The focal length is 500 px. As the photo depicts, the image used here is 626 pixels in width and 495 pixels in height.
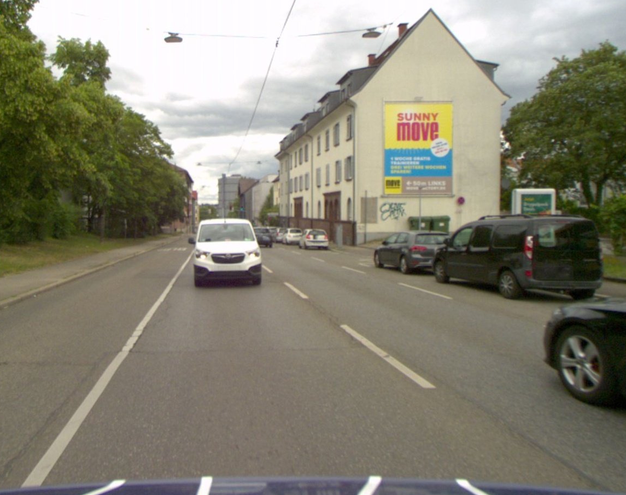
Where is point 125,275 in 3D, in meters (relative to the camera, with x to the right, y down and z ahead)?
(-6.66, 1.01, 16.61)

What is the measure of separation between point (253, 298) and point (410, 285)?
15.5ft

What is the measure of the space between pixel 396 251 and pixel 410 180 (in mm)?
20533

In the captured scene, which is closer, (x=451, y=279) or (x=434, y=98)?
(x=451, y=279)

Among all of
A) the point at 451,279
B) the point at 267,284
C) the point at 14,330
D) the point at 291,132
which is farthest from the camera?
the point at 291,132

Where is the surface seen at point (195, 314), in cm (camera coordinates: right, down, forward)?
(-230, 129, 934)

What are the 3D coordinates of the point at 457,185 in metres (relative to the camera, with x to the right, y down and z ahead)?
(9.82, -4.52, 38.57)

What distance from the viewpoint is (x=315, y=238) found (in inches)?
1384

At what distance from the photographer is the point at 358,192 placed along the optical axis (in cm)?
3715

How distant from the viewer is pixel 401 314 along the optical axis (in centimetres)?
904

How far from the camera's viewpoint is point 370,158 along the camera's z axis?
37.0 m

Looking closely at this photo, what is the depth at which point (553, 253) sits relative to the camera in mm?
11349

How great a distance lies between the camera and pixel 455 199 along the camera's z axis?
38509 millimetres

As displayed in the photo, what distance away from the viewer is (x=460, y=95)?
124ft

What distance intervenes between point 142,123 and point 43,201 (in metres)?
18.9

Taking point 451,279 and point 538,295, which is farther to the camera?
point 451,279

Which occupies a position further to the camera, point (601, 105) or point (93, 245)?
point (601, 105)

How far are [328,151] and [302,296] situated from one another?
3663cm

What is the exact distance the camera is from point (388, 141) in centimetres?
3708

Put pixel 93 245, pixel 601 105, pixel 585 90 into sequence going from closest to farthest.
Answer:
pixel 93 245, pixel 601 105, pixel 585 90

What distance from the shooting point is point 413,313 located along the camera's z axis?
9.24m

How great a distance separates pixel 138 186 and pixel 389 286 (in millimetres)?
29701

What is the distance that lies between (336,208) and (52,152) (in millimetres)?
29124
